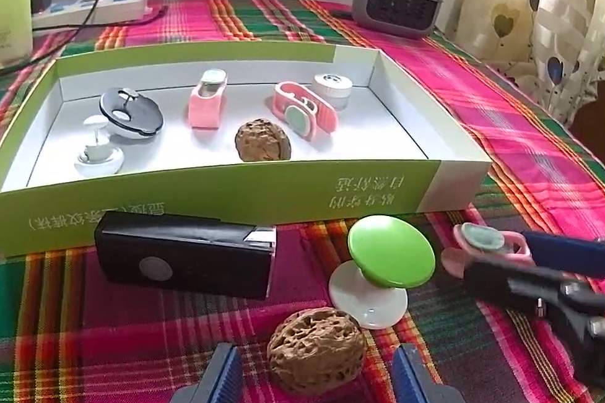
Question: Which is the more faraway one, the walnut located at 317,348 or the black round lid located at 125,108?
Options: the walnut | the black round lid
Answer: the black round lid

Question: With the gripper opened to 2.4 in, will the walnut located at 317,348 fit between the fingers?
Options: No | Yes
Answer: Yes

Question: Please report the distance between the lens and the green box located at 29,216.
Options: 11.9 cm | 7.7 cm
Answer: 11.9 cm

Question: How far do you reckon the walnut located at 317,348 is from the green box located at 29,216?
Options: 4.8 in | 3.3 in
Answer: 4.8 in

